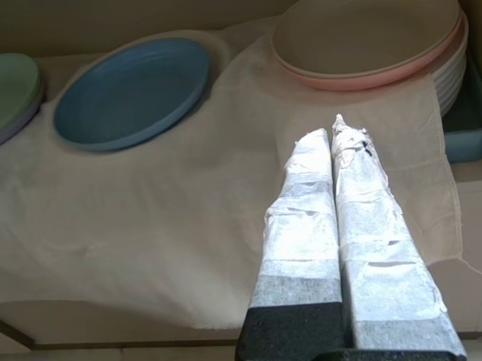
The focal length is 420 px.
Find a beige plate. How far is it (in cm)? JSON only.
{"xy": [366, 25], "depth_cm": 47.8}
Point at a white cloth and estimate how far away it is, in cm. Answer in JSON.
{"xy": [139, 212], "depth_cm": 45.9}
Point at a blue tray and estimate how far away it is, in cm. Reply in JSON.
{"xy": [470, 121], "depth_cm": 41.1}
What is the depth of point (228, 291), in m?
0.49
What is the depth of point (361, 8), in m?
0.51
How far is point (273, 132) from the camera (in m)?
0.42
